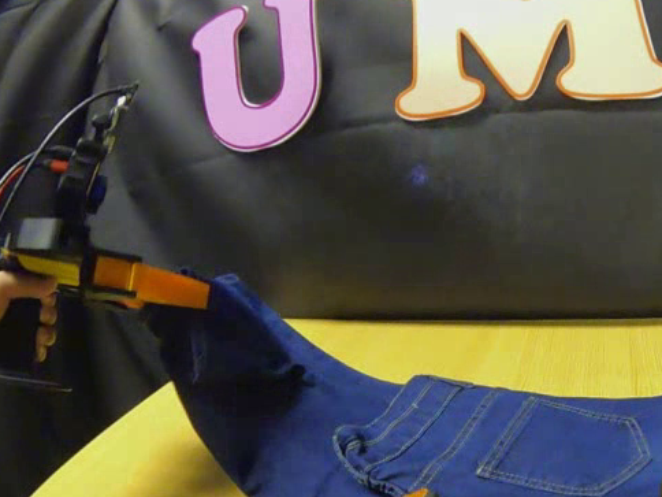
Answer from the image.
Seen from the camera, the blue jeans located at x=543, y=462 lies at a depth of 27.0 centimetres.
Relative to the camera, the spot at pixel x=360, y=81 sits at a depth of 58.9 centimetres.
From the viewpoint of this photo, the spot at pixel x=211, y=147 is 77.6 centimetres away.
